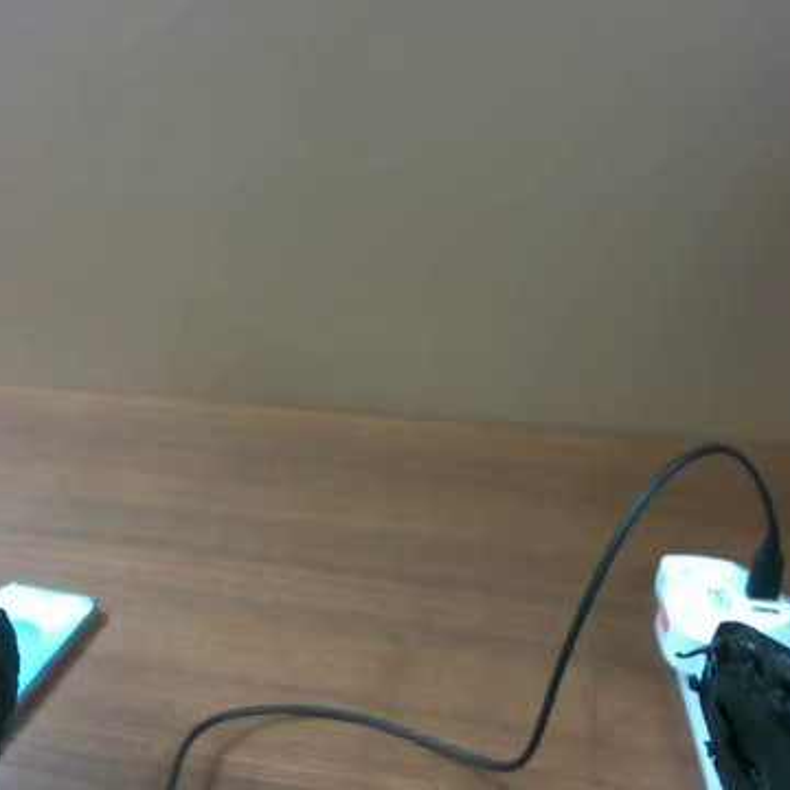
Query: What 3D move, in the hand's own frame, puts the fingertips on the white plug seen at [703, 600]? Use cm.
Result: right by 17.4, down by 17.7, forward by 21.6
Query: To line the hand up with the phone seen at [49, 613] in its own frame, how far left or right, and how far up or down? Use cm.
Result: left by 18.6, down by 22.1
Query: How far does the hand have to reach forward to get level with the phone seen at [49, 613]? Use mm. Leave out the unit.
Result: 253
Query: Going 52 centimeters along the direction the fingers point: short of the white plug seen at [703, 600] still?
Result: No
